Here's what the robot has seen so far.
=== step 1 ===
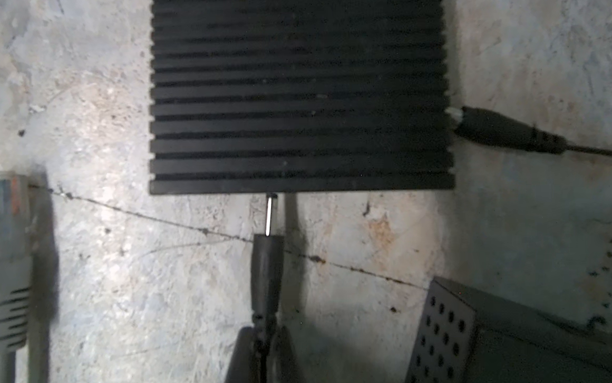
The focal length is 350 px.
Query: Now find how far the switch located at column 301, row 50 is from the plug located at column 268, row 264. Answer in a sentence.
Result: Between the plug located at column 268, row 264 and the switch located at column 301, row 50, the distance is 50 millimeters.
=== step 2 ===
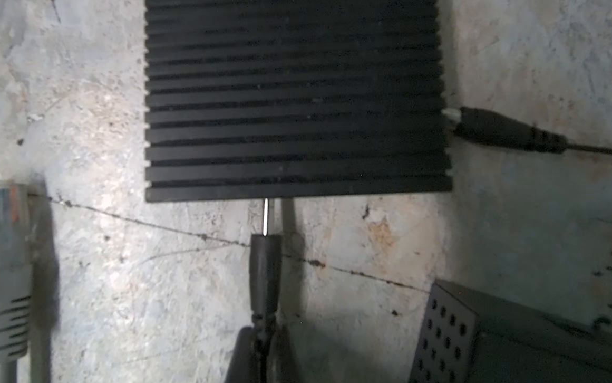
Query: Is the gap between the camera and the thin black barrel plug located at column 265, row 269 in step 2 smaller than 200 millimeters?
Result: yep
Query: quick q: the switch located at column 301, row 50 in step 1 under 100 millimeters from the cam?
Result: yep
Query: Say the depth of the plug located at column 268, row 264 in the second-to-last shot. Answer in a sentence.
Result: Seen from the camera, the plug located at column 268, row 264 in the second-to-last shot lies at a depth of 94 millimeters.
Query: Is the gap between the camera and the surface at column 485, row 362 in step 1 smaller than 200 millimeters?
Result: yep
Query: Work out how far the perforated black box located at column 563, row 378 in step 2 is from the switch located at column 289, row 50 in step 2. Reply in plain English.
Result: Straight-line distance, the perforated black box located at column 563, row 378 in step 2 to the switch located at column 289, row 50 in step 2: 85 millimeters.
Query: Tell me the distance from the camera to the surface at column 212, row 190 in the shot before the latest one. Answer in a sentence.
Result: The surface at column 212, row 190 in the shot before the latest one sits 76 millimeters from the camera.
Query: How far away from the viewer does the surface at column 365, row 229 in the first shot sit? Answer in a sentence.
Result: The camera sees the surface at column 365, row 229 in the first shot at a depth of 106 millimeters.
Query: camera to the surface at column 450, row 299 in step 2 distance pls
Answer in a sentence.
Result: The scene depth at the surface at column 450, row 299 in step 2 is 96 millimeters.
